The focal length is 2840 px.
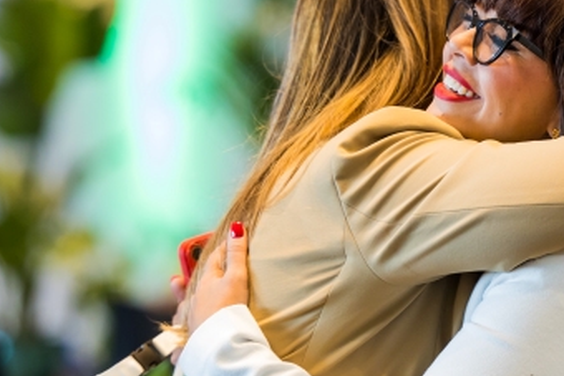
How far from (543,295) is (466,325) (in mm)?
92

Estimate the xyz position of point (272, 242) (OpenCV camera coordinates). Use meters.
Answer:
(-0.01, 0.05, 2.80)

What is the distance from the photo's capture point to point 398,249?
258 centimetres

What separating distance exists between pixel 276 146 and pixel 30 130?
329 inches

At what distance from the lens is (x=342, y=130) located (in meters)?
2.86

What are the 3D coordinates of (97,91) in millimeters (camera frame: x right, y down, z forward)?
(-897, -467, 13825)

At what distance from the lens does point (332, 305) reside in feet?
8.80

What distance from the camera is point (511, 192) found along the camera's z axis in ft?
8.20

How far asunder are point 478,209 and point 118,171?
11350 mm

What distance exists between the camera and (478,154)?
2583 millimetres

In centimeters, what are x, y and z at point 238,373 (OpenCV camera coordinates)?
(-4, 17, 264)

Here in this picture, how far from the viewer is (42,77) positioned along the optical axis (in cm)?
1113

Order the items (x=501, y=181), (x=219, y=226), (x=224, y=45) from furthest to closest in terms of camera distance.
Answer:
1. (x=224, y=45)
2. (x=219, y=226)
3. (x=501, y=181)

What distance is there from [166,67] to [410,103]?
10.9m

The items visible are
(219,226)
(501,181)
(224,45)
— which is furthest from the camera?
(224,45)

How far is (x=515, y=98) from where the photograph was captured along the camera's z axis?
9.27 ft

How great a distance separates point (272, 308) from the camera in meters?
2.78

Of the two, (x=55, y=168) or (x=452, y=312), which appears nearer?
(x=452, y=312)

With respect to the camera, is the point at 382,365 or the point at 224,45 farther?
the point at 224,45

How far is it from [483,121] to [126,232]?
1099cm

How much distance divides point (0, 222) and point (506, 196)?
879cm

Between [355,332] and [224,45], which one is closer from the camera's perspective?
[355,332]

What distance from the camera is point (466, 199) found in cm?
252
